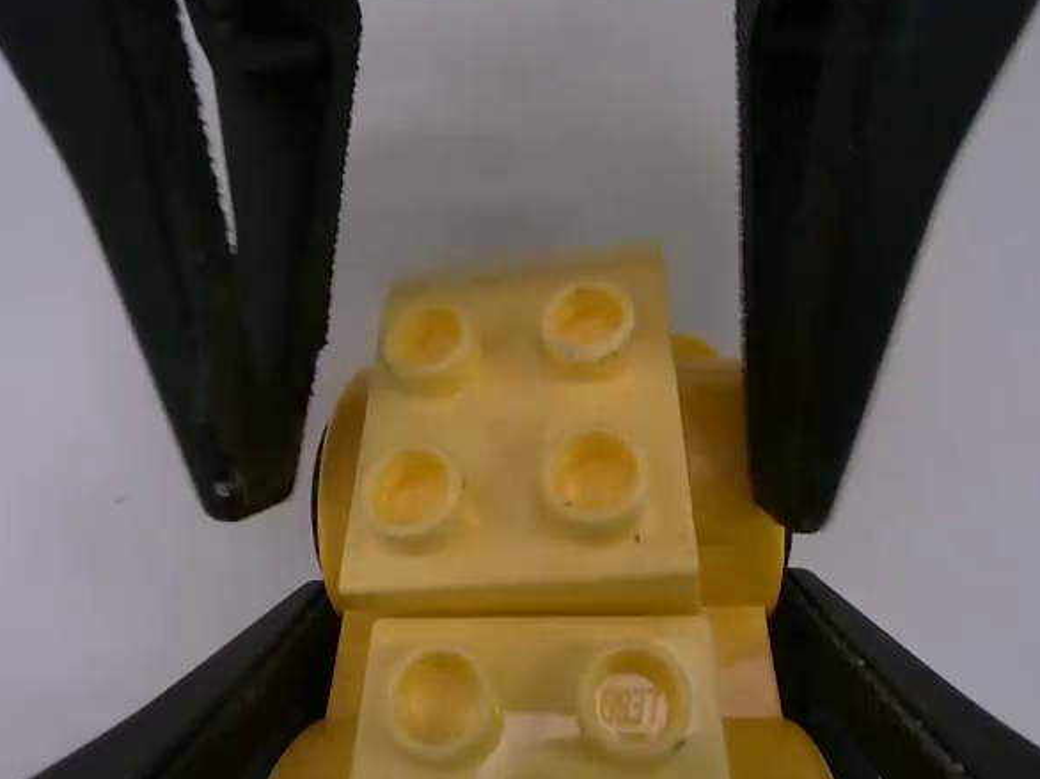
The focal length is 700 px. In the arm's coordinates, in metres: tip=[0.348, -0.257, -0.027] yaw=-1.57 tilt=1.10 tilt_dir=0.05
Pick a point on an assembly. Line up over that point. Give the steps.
Assembly: pixel (527, 437)
Spot straight below the gripper: (554, 616)
Gap right in the image: about 0.001 m
Gap up in the image: about 0.007 m
Image right, in the arm's axes = (cos(yaw), sin(yaw)) = (cos(-1.57), sin(-1.57)) = (0.001, -1.000)
Image up, in the arm's axes = (-sin(yaw), cos(yaw)) = (1.000, 0.001)
Move = gap right * image right + gap up * image up = 0.001 * (0.001, -1.000) + 0.007 * (1.000, 0.001) = (0.007, -0.001) m
Target = tip + move = (0.348, -0.257) + (0.007, -0.001) = (0.355, -0.258) m
Length of the move = sqrt(0.007^2 + (-0.001)^2) = 0.007 m
Lined up to begin with (within 0.02 m)? 0.007 < 0.02, so yes
